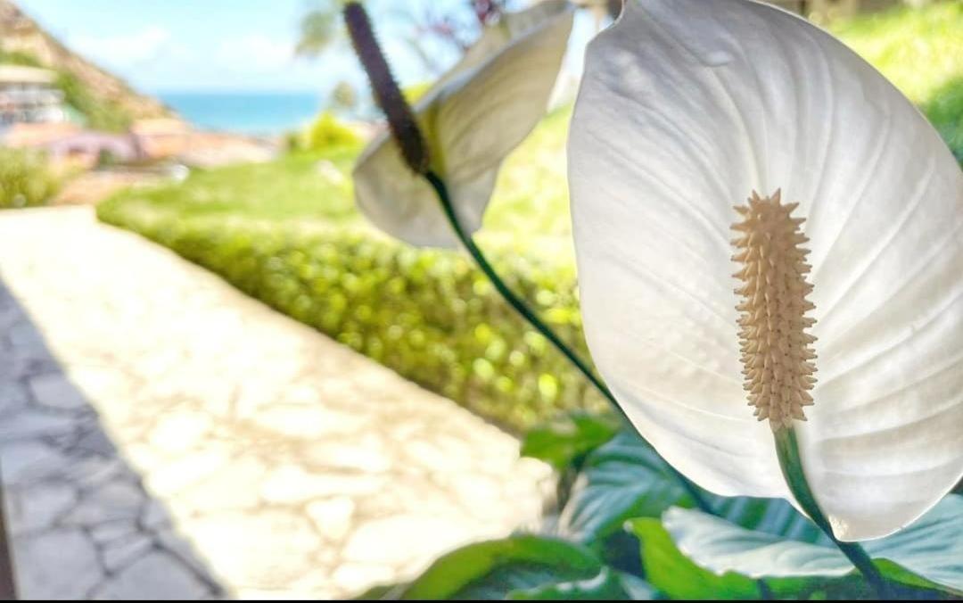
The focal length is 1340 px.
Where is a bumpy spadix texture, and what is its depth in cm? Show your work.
Location: (773, 310)
Edge pixels: (766, 198), (783, 425)
Span in pixels = sqrt((783 - 766)**2 + (425 - 198)**2) = 228 px
Actual span ~ 4.9 cm
Distance from the camera = focal length * actual span / span in pixels = 1340 * 4.9 / 228 = 28.8 cm
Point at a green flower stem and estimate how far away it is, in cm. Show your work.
Location: (540, 324)
Edge pixels: (424, 173), (708, 511)
Span in pixels = sqrt((708 - 424)**2 + (511 - 173)**2) = 441 px
Actual span ~ 13.1 cm
Distance from the camera = focal length * actual span / span in pixels = 1340 * 13.1 / 441 = 39.8 cm
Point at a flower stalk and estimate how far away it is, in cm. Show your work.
Location: (817, 514)
Edge pixels: (772, 434), (884, 598)
Span in pixels = sqrt((884 - 772)**2 + (598 - 434)**2) = 199 px
Actual span ~ 4.4 cm
Distance from the camera = focal length * actual span / span in pixels = 1340 * 4.4 / 199 = 29.6 cm
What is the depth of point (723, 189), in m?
0.290
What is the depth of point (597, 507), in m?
0.505
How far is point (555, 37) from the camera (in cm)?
37.0
